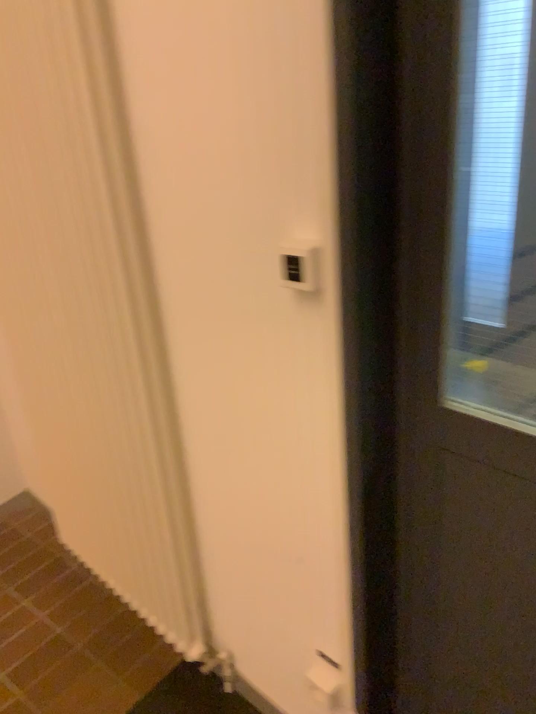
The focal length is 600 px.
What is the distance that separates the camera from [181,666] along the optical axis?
177 cm

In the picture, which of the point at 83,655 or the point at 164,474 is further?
the point at 83,655

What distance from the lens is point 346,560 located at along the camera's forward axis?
1156 millimetres

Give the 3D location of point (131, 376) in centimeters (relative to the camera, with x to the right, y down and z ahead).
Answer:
(-32, 6, 139)

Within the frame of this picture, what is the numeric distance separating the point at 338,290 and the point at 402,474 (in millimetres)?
333

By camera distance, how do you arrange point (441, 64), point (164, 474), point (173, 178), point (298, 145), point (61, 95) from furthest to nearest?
1. point (164, 474)
2. point (61, 95)
3. point (173, 178)
4. point (298, 145)
5. point (441, 64)

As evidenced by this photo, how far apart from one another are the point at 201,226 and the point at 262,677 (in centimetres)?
122

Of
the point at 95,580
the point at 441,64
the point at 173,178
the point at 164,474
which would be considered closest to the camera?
the point at 441,64

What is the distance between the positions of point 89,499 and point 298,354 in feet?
3.52

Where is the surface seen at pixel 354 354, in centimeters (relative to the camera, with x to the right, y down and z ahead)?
(14, 1, 98)

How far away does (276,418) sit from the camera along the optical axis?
1140 millimetres

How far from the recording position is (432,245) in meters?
0.87

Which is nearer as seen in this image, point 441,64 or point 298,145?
point 441,64

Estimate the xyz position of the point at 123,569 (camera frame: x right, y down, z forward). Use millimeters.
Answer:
(-432, 661, 1788)

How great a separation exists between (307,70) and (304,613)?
1.10 m

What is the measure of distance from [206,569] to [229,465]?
1.38 ft

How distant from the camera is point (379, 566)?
121cm

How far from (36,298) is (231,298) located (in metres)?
0.64

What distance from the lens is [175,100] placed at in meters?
1.03

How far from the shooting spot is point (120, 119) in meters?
1.13

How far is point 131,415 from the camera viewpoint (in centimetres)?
144

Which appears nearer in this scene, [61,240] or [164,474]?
[61,240]

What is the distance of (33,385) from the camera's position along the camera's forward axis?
173cm
